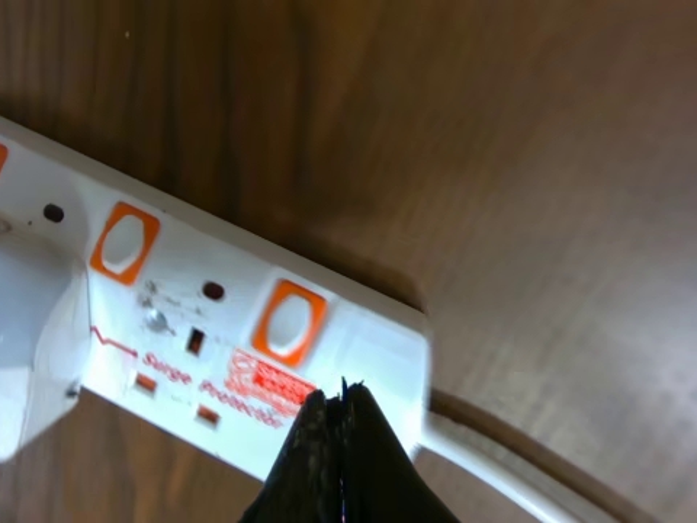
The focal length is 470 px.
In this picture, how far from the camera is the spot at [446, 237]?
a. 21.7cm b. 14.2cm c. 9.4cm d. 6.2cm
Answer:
b
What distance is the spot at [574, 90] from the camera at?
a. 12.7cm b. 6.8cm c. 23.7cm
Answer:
a
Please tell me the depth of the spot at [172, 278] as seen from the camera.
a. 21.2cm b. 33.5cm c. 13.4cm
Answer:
c
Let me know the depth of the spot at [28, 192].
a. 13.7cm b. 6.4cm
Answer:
a
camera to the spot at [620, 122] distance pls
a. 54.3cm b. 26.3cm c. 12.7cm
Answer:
c
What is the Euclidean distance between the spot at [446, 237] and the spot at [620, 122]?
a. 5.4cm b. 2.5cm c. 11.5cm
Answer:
a
